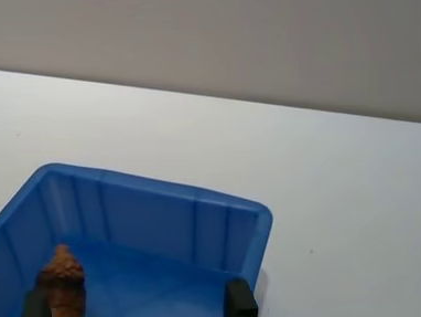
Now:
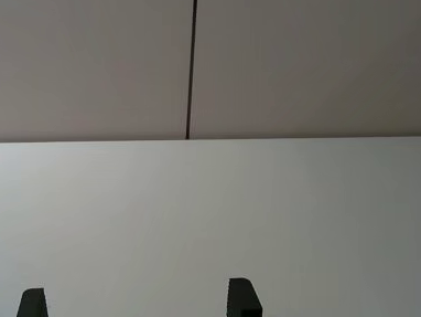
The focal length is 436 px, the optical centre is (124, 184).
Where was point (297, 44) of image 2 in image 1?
out of view
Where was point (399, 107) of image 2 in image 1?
out of view
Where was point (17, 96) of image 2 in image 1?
[302, 54]
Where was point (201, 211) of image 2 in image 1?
out of view
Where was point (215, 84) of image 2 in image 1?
out of view
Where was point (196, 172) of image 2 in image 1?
out of view
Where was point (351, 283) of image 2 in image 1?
out of view
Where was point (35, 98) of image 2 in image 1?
[324, 59]
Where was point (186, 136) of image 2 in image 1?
out of view
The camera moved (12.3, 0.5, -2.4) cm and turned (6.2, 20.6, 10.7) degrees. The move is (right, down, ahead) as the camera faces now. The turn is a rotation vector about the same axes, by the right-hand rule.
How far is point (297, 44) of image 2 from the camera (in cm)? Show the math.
Same point in image 1: out of view, so can't triangulate
Depth ~ 48.9 cm
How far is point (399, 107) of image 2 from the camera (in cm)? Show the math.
Same point in image 1: out of view, so can't triangulate
Depth ~ 53.0 cm
